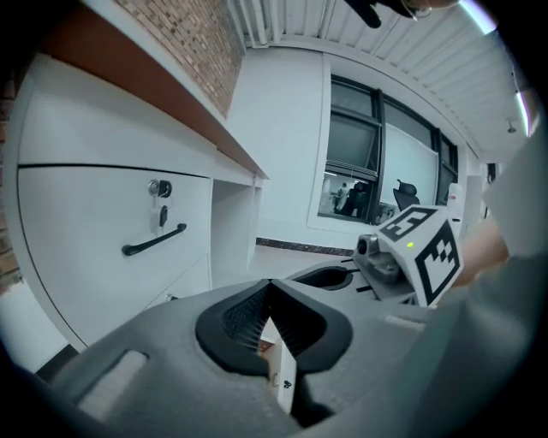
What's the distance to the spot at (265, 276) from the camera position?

96.6cm

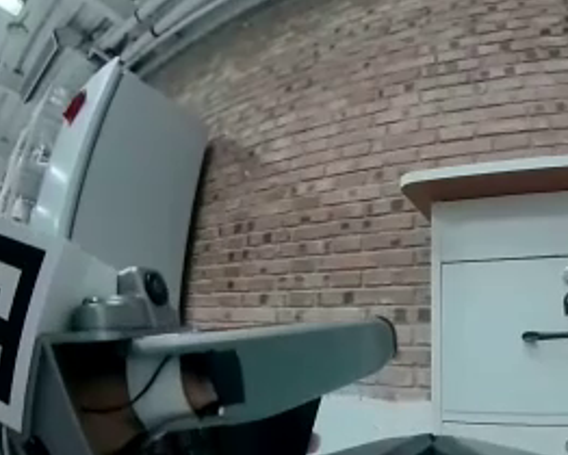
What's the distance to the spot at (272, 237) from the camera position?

134.4cm

